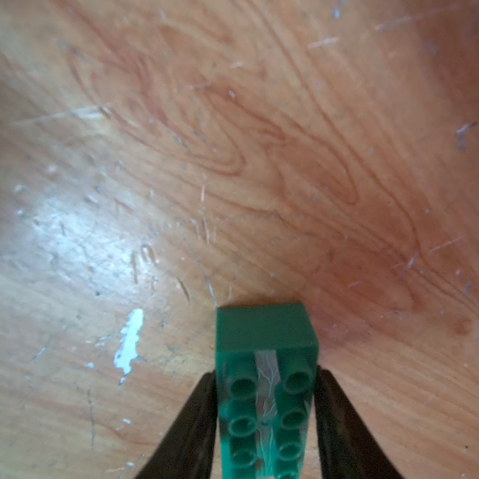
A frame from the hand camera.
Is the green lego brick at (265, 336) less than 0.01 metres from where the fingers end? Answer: No
